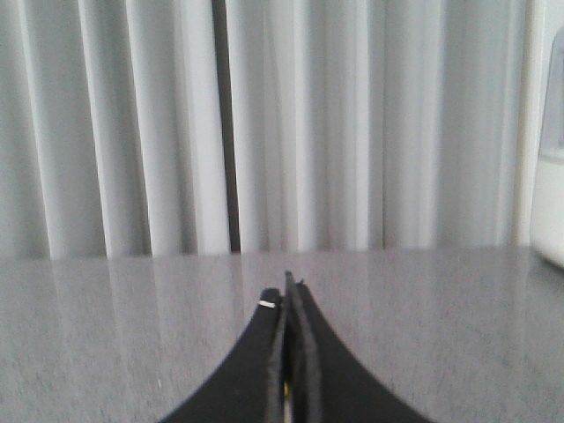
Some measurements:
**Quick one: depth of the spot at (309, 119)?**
0.750 meters from the camera.

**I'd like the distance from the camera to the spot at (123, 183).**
Approximately 0.826 meters.

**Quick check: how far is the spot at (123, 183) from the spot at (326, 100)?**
roughly 0.409 meters

